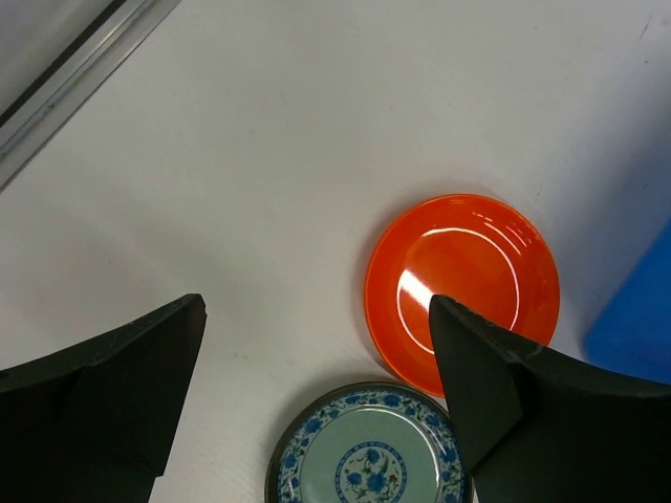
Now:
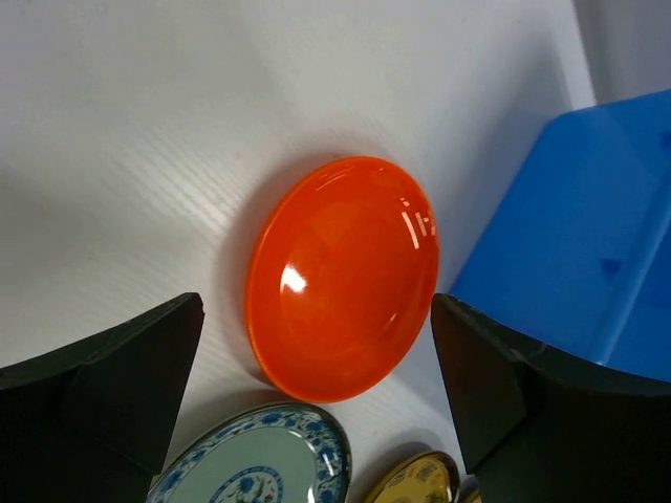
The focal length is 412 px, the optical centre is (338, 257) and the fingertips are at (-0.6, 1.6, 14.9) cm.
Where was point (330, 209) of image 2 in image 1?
[432, 235]
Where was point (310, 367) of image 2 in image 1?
[426, 364]
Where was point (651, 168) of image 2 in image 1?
out of view
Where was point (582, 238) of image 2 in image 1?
out of view
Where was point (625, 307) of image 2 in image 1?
out of view
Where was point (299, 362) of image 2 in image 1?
[414, 357]
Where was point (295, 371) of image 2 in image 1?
[412, 364]
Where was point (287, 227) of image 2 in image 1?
[396, 248]
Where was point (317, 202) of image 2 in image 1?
[419, 230]
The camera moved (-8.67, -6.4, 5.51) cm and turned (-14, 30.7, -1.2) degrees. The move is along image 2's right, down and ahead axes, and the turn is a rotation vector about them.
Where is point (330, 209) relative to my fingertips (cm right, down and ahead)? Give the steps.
Same point in image 1: (432, 235)
Lens distortion: small
With the camera's turn undone = (432, 235) rotated by (14, -30.7, 1.2) degrees = (205, 126)
Disparity in x = 205 - 330 = -125 px
Pixels from centre = 205 - 338 = -133 px
Depth = (focal length · move right - pixels from centre · move ahead) / disparity = (412 · (-8.67) - (-133) · 5.51) / (-125) = (-3572.04 - (-732.83)) / (-125) = -2839.21 / (-125) = 22.7 cm
Right of the camera = (x - centre x) · depth / focal length = (330 - 338) · 22.7 / 412 = -0.4 cm
Down from the camera = (y - centre y) · depth / focal length = (209 - 257) · 22.7 / 412 = -2.6 cm
Offset = (right, down, depth) - fingertips = (-0.4, -2.6, 22.7) - (-0.6, 1.6, 14.9) = (0.2, -4.2, 7.8) cm
Between the fingers? no
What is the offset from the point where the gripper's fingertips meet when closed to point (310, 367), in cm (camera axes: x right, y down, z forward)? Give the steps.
Same point in image 1: (426, 364)
Lens distortion: small
With the camera's turn undone = (426, 364) rotated by (14, -30.7, 1.2) degrees = (197, 260)
Disparity in x = 197 - 310 = -113 px
Pixels from centre = 197 - 338 = -141 px
Depth = (focal length · move right - pixels from centre · move ahead) / disparity = (412 · (-8.67) - (-141) · 5.51) / (-113) = (-3572.04 - (-776.91)) / (-113) = -2795.13 / (-113) = 24.7 cm
Right of the camera = (x - centre x) · depth / focal length = (310 - 338) · 24.7 / 412 = -1.7 cm
Down from the camera = (y - centre y) · depth / focal length = (367 - 257) · 24.7 / 412 = 6.6 cm
Offset = (right, down, depth) - fingertips = (-1.7, 6.6, 24.7) - (-0.6, 1.6, 14.9) = (-1.1, 5.0, 9.8) cm
Between the fingers? no
